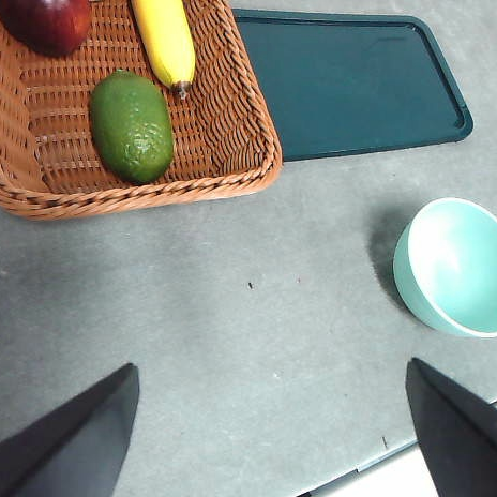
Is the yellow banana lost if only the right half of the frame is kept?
yes
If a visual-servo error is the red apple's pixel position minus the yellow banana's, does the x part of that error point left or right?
left
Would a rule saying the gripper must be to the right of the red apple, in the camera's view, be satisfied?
yes
